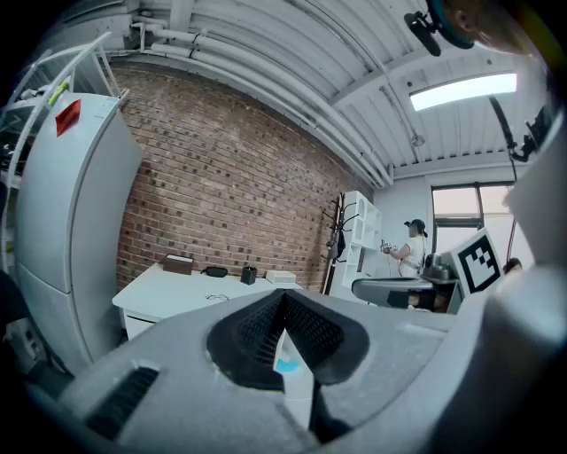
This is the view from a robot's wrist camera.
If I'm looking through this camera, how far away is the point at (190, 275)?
The camera sees the point at (190, 275) at a depth of 79.2cm.
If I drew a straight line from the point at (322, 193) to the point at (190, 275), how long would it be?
The vector from the point at (322, 193) to the point at (190, 275) has a length of 164.8cm.
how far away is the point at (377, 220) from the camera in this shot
The point at (377, 220) is at a depth of 206.4cm.
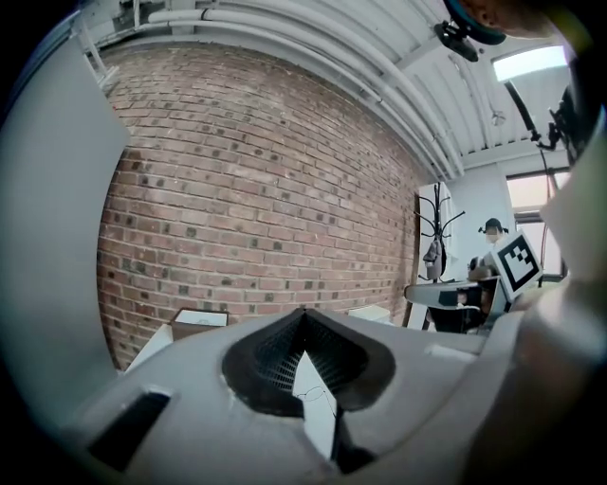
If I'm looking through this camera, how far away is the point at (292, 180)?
The camera sees the point at (292, 180) at a depth of 66.7cm.
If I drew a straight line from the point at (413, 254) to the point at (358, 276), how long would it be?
The vector from the point at (413, 254) to the point at (358, 276) has a length of 85.2cm.
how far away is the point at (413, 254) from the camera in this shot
The point at (413, 254) is at a depth of 123.9cm.
